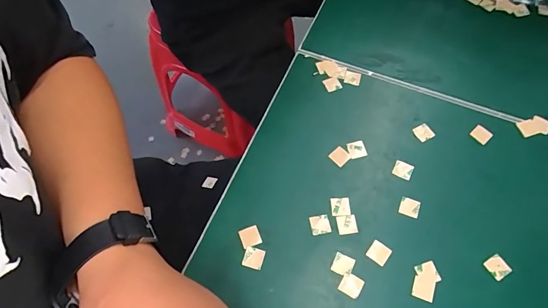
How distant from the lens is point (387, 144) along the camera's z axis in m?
0.33

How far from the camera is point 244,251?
11.38 inches

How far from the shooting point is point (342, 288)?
0.28 meters

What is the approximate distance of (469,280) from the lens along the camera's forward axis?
0.914 ft

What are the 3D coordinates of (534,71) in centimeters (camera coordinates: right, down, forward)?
(26.3, -8.3, 36.9)

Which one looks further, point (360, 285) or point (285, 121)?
point (285, 121)

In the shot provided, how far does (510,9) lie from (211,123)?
2.959 feet

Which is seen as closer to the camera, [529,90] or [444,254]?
[444,254]

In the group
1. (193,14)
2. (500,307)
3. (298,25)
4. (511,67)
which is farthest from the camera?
(298,25)

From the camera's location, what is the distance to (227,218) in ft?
1.00

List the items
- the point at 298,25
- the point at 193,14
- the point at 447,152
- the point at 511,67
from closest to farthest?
1. the point at 447,152
2. the point at 511,67
3. the point at 193,14
4. the point at 298,25

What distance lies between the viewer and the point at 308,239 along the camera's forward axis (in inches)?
11.65

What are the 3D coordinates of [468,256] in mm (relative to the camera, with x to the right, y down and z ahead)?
(152, 81, 286)

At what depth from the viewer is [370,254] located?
0.29 m

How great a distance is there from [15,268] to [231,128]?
0.74 meters

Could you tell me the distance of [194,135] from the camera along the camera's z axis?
3.378 ft

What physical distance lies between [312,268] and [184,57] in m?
0.51

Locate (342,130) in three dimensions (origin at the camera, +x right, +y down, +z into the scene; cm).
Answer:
(6.3, -2.2, 33.7)

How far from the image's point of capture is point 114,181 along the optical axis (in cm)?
28.5

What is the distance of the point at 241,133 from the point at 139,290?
2.363 ft

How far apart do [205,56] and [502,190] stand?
19.13 inches

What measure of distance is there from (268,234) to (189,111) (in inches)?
38.78

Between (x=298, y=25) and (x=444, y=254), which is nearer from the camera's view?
(x=444, y=254)
